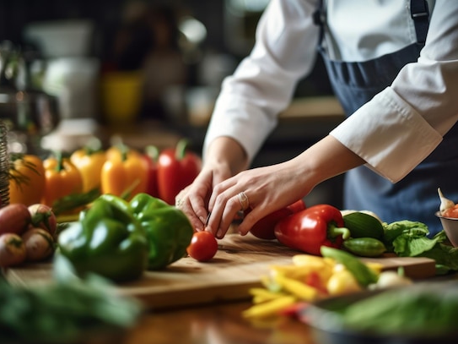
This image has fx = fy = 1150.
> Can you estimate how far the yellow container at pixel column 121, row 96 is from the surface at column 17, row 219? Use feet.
6.9 feet
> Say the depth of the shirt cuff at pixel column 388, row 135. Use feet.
5.1 feet
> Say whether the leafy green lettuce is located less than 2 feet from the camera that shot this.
No
